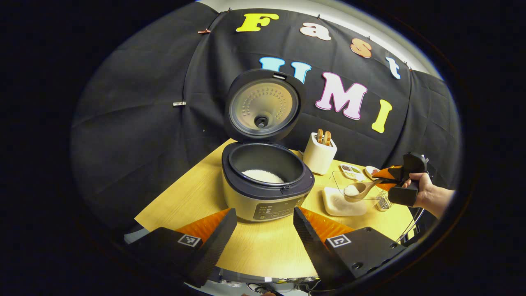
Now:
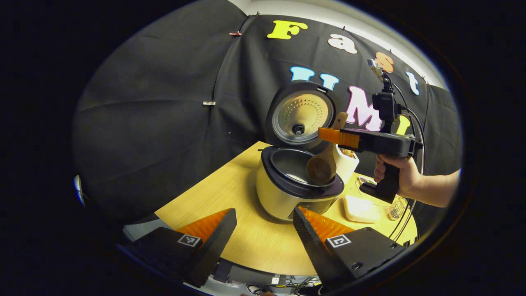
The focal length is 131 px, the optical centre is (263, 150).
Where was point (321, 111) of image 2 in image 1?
[284, 99]
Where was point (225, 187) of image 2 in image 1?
[195, 188]
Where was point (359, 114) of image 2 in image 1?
[336, 99]
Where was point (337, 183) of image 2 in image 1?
[305, 179]
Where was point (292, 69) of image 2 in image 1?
[261, 60]
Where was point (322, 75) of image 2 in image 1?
[293, 64]
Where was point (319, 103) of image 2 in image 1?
[279, 91]
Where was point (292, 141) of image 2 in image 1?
[256, 135]
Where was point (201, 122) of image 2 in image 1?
[174, 123]
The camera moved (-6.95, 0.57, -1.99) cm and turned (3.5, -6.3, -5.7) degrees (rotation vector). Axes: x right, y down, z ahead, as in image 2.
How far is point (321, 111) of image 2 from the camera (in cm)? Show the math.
Same point in image 1: (284, 99)
Lens distortion: too large to triangulate
Depth ~ 37.0 cm
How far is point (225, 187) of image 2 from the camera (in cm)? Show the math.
Same point in image 1: (195, 188)
Lens distortion: too large to triangulate
Depth ~ 40.3 cm
